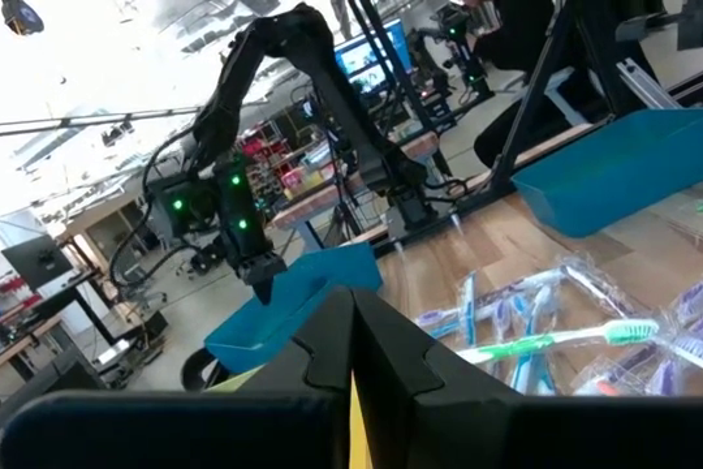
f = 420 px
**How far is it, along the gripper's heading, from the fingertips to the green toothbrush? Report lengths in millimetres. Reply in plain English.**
The remaining forward travel before the fingers are even with the green toothbrush is 176 mm.

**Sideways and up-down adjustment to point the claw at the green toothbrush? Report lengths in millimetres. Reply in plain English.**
In the wrist camera view, aligning the jaws with the green toothbrush takes a move of 220 mm to the right and 118 mm down.

